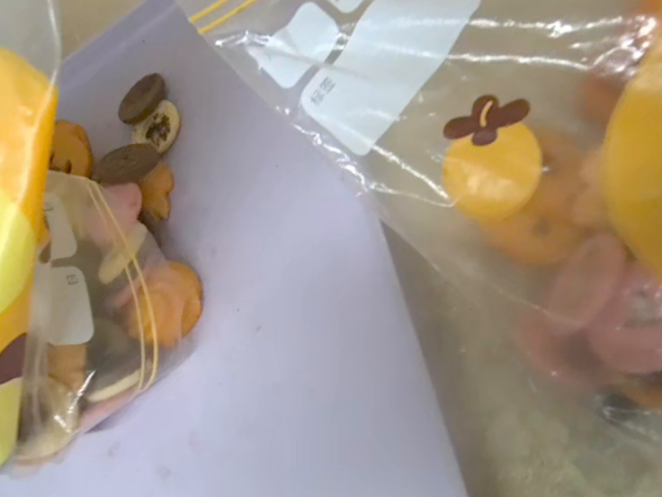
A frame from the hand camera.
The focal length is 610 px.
depth at the surface at x=294, y=95 (metres): 0.21
farther from viewpoint the surface at x=11, y=8 vs the surface at x=415, y=126: surface at x=415, y=126
the surface at x=412, y=302 distance from lens (metres): 0.23
the surface at x=2, y=227 depth value (metres): 0.16
closest between the surface at x=600, y=340 and the surface at x=263, y=393: surface at x=600, y=340
point-to-point distance the surface at x=294, y=95–the surface at x=415, y=126 (metres): 0.04
